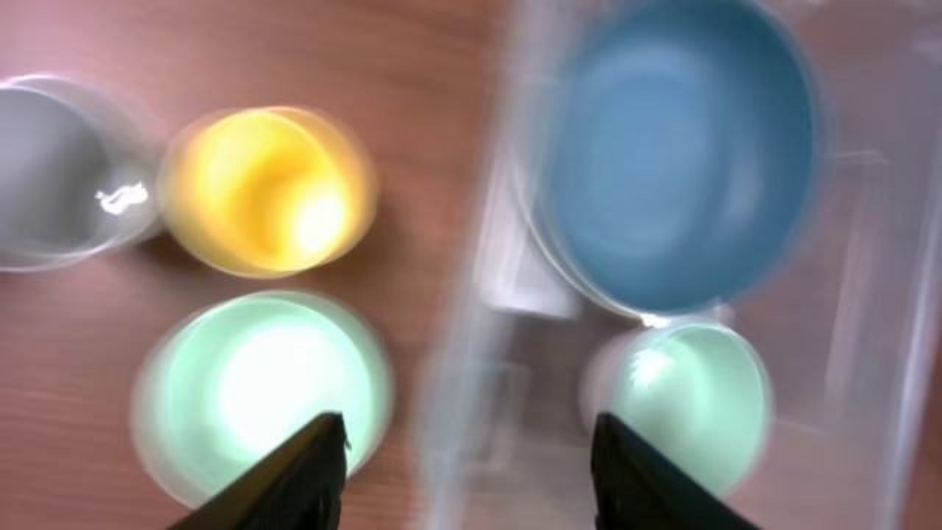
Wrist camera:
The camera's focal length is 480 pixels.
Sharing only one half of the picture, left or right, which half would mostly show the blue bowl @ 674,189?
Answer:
right
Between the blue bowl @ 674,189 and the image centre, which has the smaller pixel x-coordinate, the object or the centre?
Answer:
the centre
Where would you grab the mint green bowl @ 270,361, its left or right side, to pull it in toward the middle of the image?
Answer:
right
